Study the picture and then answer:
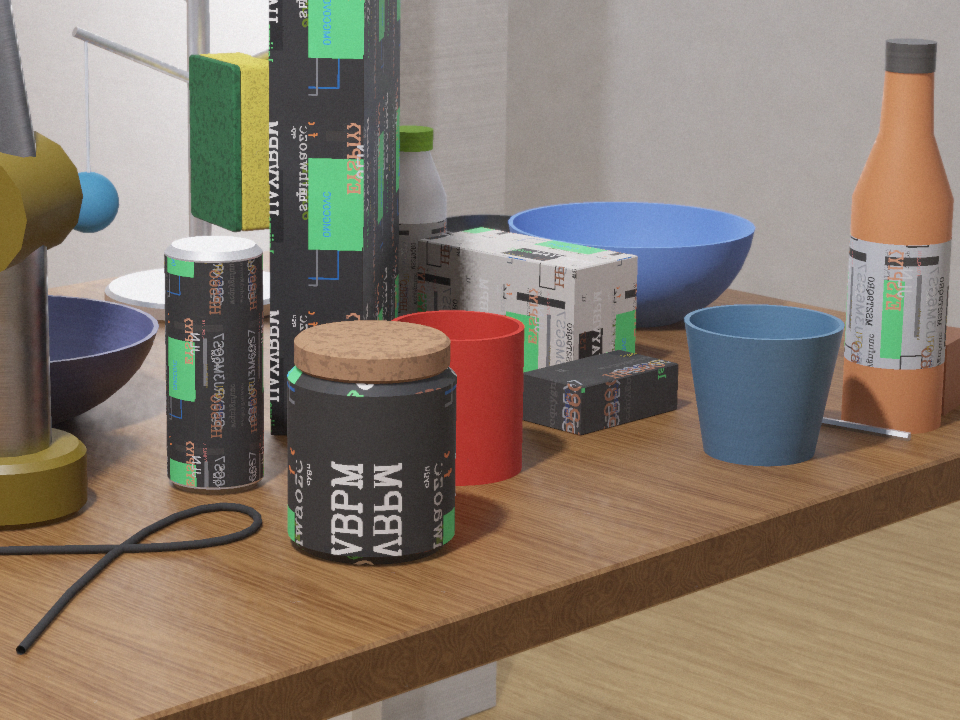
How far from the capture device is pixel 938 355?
1551 millimetres

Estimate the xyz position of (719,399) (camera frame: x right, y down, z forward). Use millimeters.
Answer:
(136, 22, 1475)

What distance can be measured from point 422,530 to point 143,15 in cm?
161.8

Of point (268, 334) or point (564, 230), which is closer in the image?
point (268, 334)

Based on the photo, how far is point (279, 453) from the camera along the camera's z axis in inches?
58.71

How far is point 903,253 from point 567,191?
9.408 feet

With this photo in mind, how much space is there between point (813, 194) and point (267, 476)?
305.8 centimetres

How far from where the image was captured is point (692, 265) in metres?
1.77

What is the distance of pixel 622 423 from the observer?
5.128ft

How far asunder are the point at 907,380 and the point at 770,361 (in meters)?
0.13

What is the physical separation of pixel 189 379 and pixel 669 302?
1.596ft

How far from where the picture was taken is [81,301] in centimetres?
163.6

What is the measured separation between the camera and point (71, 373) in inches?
58.45

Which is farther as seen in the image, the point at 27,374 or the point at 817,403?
the point at 817,403

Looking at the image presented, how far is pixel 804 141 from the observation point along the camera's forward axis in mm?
4383

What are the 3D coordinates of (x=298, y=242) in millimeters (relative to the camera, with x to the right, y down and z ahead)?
(-105, -68, 1500)

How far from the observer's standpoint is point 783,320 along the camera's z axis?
1.53 meters

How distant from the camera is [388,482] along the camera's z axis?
1.28 meters

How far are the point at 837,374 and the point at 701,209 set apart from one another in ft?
0.81

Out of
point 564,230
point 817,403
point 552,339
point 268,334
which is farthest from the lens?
point 564,230

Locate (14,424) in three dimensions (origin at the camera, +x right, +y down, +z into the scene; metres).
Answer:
(-0.241, 0.033, 1.345)

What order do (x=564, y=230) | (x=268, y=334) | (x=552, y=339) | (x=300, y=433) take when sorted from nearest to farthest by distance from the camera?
(x=300, y=433) < (x=552, y=339) < (x=268, y=334) < (x=564, y=230)

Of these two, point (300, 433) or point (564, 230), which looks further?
point (564, 230)
